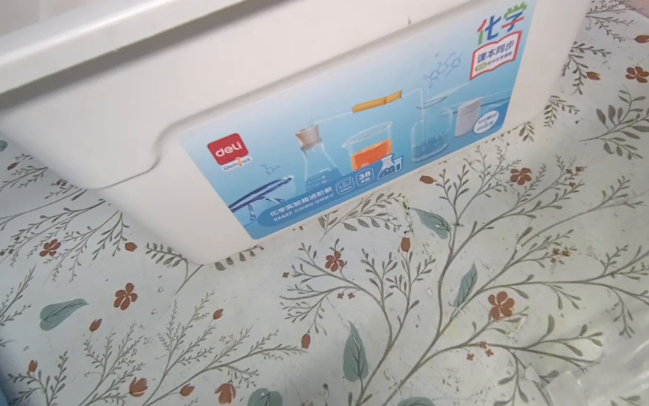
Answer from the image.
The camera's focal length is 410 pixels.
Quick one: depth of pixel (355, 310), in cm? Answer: 24.8 centimeters, roughly.
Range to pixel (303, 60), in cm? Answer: About 17.8 centimeters.
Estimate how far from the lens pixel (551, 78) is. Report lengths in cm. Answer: Estimated at 25.2 centimeters.
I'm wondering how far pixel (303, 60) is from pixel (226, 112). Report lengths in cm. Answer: Roughly 4.0 centimeters in a straight line.
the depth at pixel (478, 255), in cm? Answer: Close to 24.8 centimeters.
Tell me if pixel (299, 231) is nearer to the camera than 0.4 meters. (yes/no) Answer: yes
